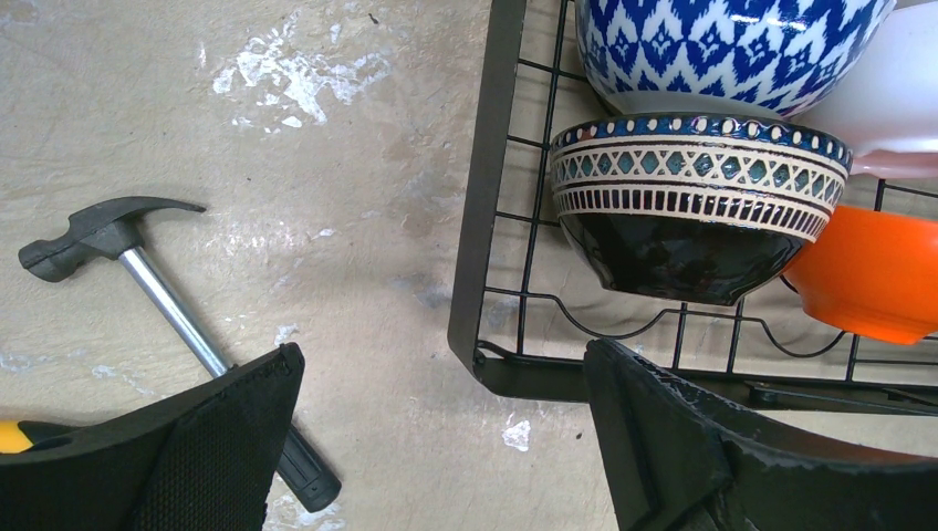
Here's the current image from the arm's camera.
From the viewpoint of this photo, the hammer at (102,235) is 18.8 cm away.
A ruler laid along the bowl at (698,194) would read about 9.3 cm.
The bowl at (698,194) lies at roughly 14.6 cm from the camera.
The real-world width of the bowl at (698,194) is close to 6.5 cm.
